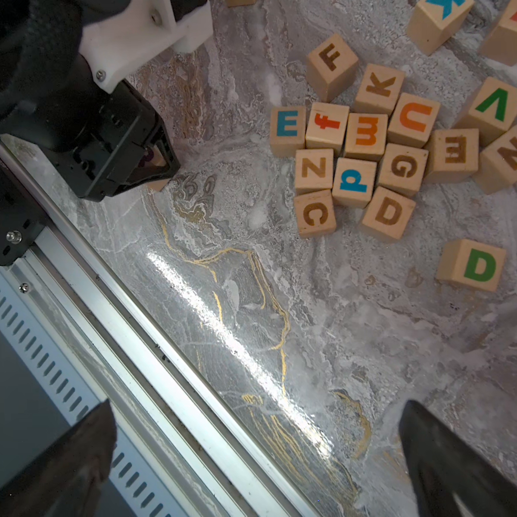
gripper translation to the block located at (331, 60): right 6.1 cm / up 11.3 cm / forward 21.0 cm
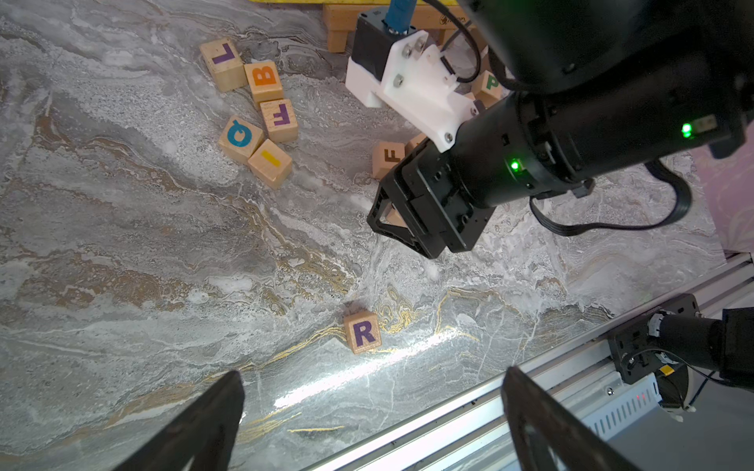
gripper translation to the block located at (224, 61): left 14.3 cm / up 11.0 cm / forward 23.1 cm
